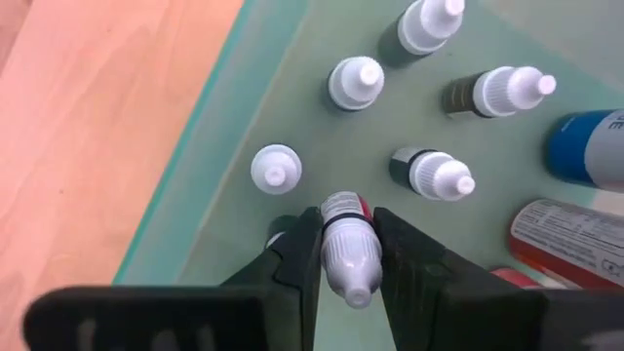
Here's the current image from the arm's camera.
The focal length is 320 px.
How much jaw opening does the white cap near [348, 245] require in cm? 1.5
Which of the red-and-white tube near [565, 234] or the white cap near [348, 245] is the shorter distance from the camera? white cap
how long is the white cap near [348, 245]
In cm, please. 2.4
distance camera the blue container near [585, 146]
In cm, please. 13.3
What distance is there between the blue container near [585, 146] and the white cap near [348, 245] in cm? 12.1
